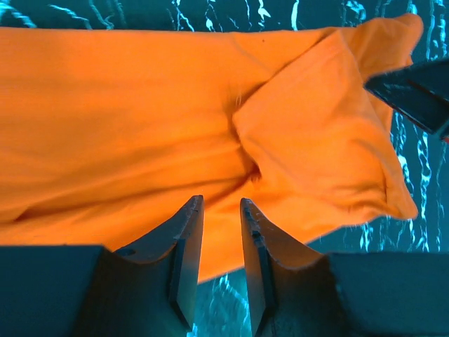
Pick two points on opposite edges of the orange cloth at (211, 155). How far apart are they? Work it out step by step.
True span ≈ 21.5 cm
Endpoints: (207, 33), (216, 275)
Span in pixels = √((216 - 207)² + (275 - 33)²) = 242 px
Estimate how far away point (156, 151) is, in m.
0.22
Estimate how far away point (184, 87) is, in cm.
21.7
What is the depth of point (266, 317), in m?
0.07
